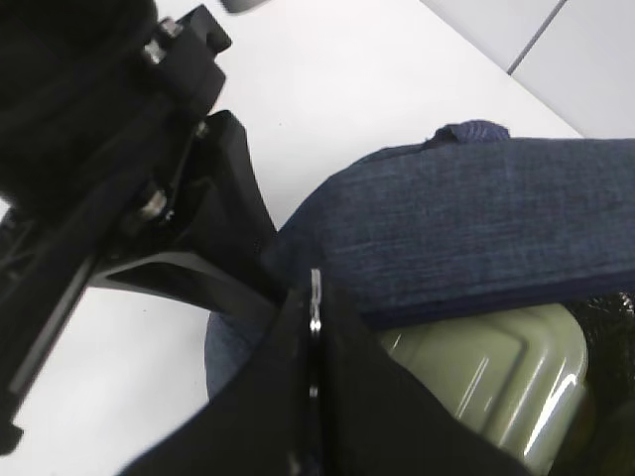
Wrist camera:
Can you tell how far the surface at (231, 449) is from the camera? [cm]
6.1 centimetres

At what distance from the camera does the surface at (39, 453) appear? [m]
0.242 metres

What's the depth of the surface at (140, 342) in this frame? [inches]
11.1 inches

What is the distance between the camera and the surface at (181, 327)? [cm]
29.3 centimetres

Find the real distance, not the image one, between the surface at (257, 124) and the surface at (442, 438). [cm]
36.9 centimetres

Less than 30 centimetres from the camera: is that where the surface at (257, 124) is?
no

